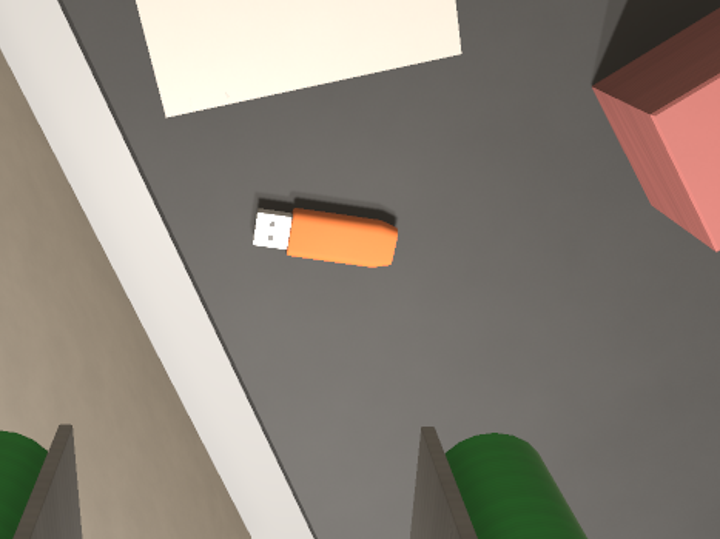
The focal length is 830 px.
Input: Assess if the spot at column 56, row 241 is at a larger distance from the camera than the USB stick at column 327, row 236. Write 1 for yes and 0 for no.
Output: 1
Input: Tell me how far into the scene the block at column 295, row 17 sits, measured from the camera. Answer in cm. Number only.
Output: 24.0
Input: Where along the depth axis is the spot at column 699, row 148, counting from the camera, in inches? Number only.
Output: 9.6
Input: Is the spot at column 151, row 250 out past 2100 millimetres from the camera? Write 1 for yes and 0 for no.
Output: 0
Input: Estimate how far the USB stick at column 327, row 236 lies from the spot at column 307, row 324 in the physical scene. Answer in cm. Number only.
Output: 3.8
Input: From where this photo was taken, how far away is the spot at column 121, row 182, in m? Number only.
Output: 1.198
